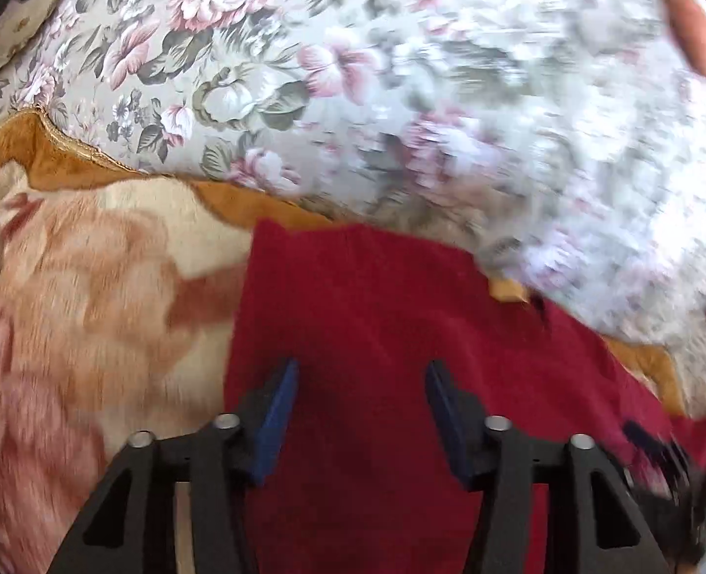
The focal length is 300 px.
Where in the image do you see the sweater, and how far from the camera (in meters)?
[374,316], 0.153 meters

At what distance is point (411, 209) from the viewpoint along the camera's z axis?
23.8 centimetres

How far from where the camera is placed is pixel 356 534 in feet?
0.274

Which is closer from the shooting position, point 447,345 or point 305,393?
point 305,393

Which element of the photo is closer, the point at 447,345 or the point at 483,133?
the point at 447,345

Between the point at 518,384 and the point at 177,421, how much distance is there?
200 millimetres

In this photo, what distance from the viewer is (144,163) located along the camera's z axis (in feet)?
0.695

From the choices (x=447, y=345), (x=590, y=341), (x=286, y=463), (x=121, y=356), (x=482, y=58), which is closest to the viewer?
(x=286, y=463)

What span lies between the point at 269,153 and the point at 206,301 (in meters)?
0.128

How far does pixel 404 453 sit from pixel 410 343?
5.7 centimetres

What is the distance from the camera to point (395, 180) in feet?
0.738

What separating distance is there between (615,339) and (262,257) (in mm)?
478

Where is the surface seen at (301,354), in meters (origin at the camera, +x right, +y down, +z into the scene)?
(-0.021, 0.028, 0.123)

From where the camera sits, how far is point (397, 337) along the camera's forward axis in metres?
0.149

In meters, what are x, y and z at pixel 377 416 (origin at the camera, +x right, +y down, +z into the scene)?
(0.010, 0.053, 0.117)

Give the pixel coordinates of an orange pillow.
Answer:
(693,37)

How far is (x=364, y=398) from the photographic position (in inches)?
4.72

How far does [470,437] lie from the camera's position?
0.071 m

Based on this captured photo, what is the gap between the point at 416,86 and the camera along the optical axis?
0.624ft
